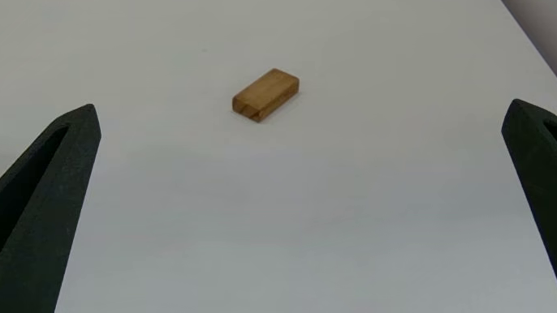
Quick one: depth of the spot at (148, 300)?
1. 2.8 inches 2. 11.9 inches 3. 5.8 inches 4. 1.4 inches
2
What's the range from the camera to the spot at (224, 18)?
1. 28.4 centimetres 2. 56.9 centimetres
2
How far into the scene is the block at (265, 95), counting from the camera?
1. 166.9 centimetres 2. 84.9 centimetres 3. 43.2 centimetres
3
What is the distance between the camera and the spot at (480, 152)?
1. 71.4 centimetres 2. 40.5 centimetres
2
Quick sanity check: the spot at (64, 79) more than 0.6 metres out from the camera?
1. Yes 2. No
2
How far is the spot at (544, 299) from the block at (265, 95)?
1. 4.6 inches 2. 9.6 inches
2
